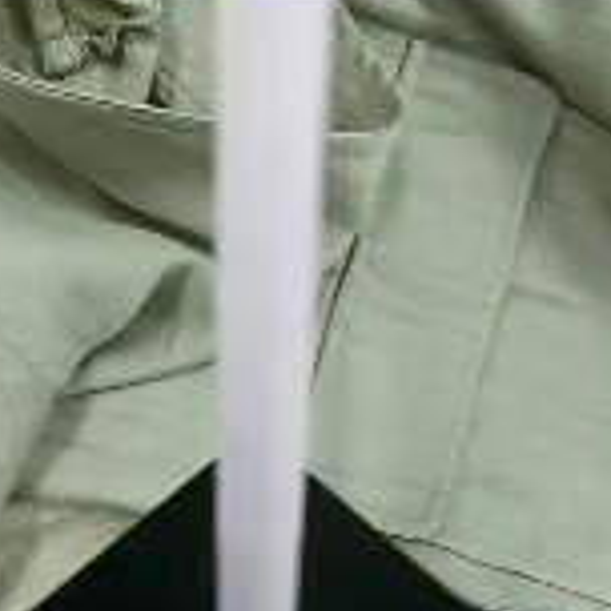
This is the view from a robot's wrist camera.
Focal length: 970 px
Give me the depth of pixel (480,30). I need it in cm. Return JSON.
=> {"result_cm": 30.1}
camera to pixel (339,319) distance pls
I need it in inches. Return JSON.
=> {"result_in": 11.1}
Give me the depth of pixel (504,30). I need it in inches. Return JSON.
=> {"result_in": 11.7}
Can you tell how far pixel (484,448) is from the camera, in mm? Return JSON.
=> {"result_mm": 293}
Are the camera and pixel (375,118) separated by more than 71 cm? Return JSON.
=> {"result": false}
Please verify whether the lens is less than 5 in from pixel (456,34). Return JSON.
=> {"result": false}
